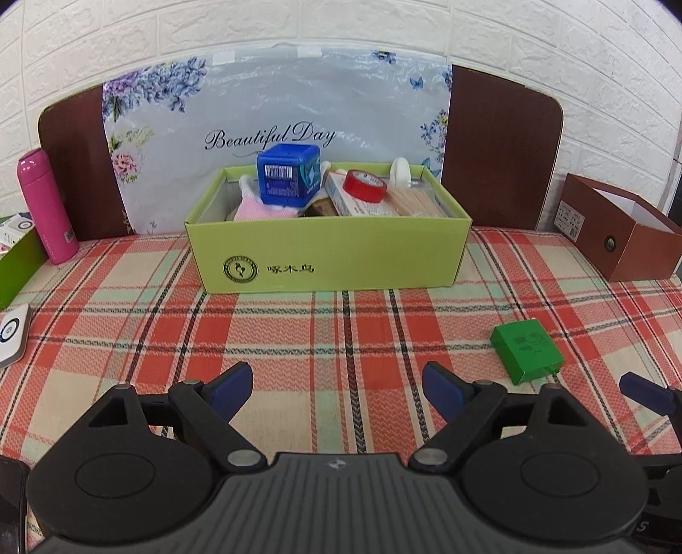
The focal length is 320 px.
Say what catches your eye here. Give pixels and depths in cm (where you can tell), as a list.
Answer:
- green carton (17, 264)
- light green open box (328, 252): 30.1 cm
- red tape roll (365, 186): 32.1 cm
- blue cube box (288, 179): 30.5 cm
- pink bottle (47, 209)

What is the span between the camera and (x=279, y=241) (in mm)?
289

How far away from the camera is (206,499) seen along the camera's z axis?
0.149 ft

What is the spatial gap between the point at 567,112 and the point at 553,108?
2.21 inches

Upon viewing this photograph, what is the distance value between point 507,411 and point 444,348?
0.671ft

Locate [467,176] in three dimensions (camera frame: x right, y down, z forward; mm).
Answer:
(196, -168, 423)

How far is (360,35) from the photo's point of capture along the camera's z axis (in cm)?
31.1

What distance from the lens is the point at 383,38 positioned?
1.035 feet

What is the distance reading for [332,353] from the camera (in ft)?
0.902

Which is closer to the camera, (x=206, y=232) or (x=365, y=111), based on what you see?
(x=206, y=232)

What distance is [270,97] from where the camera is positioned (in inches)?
13.34

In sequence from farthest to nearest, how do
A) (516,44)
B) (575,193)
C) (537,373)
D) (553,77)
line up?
(575,193)
(553,77)
(516,44)
(537,373)

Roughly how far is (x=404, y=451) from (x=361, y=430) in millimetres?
36

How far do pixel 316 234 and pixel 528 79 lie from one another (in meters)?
0.419

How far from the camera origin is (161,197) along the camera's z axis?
1.332 ft

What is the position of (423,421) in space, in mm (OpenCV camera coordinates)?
(68, 104, 226)

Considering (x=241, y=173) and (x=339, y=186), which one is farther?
(x=241, y=173)

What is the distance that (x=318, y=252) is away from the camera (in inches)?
11.82
